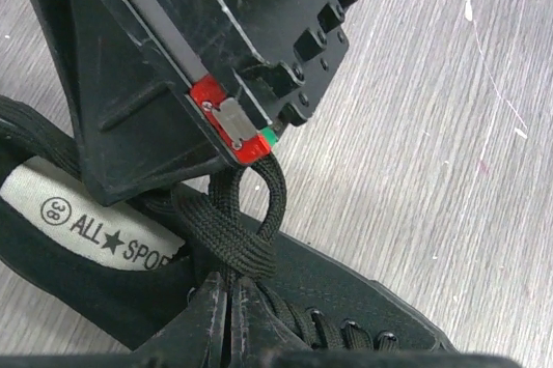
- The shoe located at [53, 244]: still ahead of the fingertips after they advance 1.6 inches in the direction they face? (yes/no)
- No.
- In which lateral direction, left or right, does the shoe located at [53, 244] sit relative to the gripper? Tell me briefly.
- Left, I think.
